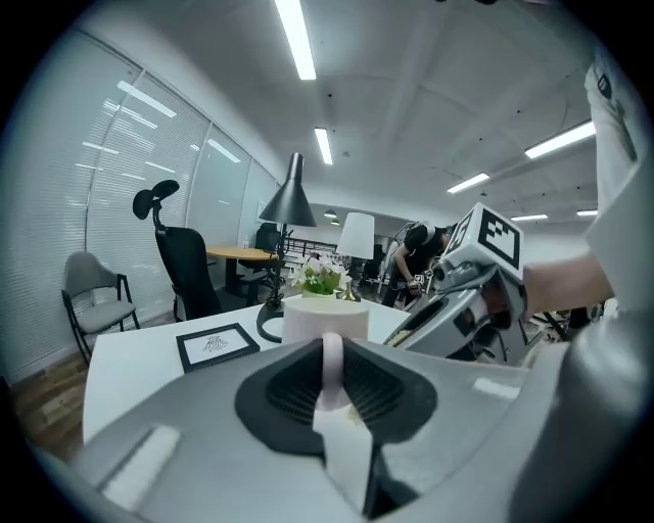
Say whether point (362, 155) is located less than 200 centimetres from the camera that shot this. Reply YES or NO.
NO
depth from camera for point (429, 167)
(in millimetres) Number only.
2715
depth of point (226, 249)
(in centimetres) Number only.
176.1
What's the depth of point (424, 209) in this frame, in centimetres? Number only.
348.2
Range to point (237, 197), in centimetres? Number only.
221.7
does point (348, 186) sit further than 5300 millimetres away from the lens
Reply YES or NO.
NO
